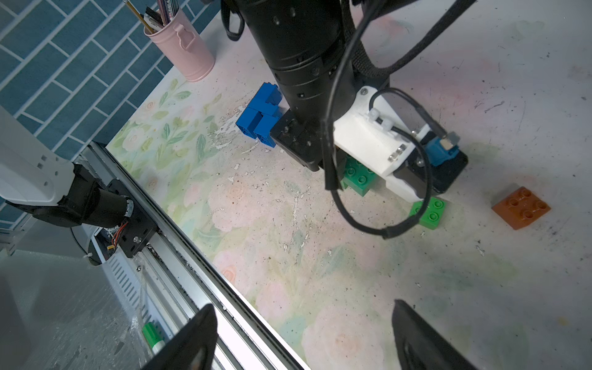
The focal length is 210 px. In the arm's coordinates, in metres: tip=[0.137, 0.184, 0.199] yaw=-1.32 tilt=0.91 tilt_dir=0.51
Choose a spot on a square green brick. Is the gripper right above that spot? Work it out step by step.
Square green brick: at (430, 219)
Spot straight below the gripper: (346, 296)
Error right in the image ≈ 0.106 m
Error up in the image ≈ 0.080 m
Image right, in the arm's axes = (cos(yaw), sin(yaw)) = (cos(-1.32), sin(-1.32)) = (0.248, -0.969)
Image up, in the arm's axes = (-sin(yaw), cos(yaw)) = (0.969, 0.248)
Move = error right * image right + error up * image up = 0.106 * (0.248, -0.969) + 0.080 * (0.969, 0.248) = (0.104, -0.083) m
Goal = tip + move = (0.137, 0.184) + (0.104, -0.083) = (0.241, 0.101) m
Length of the move = sqrt(0.104^2 + (-0.083)^2) = 0.133 m
Lined up (within 0.02 m)? 0.133 >= 0.02, so no
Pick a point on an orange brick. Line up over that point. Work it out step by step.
Orange brick: at (521, 208)
Spot straight below the gripper: (346, 296)
Error right in the image ≈ 0.194 m
Error up in the image ≈ 0.084 m
Image right, in the arm's axes = (cos(yaw), sin(yaw)) = (cos(-1.32), sin(-1.32)) = (0.248, -0.969)
Image up, in the arm's axes = (-sin(yaw), cos(yaw)) = (0.969, 0.248)
Move = error right * image right + error up * image up = 0.194 * (0.248, -0.969) + 0.084 * (0.969, 0.248) = (0.130, -0.167) m
Goal = tip + move = (0.137, 0.184) + (0.130, -0.167) = (0.267, 0.017) m
Length of the move = sqrt(0.130^2 + (-0.167)^2) = 0.212 m
Lined up before the move (within 0.02 m)? 0.212 >= 0.02, so no
